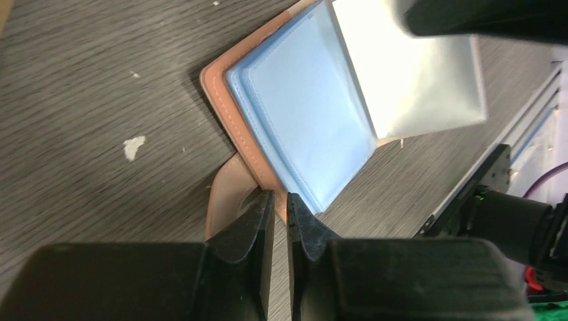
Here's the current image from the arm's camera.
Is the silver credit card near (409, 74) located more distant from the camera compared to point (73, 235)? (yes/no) Yes.
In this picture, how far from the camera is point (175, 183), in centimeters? It's roughly 12.4 centimeters from the lens.
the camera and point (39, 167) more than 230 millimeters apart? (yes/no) No.
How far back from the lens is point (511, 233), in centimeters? Approximately 26.5 centimeters.
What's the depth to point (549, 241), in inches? 9.6 inches from the camera.
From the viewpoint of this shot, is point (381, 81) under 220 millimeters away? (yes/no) Yes.
